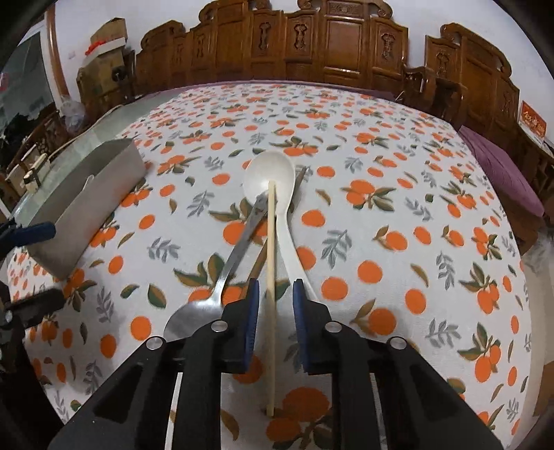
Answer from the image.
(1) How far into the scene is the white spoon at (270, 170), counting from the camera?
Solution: Close to 19.6 cm.
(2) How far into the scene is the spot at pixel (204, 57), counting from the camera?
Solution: Close to 102.6 cm.
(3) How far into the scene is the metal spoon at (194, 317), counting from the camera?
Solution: Close to 13.5 cm.
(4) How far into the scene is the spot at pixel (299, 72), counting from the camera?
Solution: Close to 93.5 cm.
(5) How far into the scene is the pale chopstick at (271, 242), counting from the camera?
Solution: Close to 16.6 cm.
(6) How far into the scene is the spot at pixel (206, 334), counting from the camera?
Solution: Close to 7.2 cm.
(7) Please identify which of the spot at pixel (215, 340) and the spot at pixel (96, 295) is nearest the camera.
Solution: The spot at pixel (215, 340) is nearer.
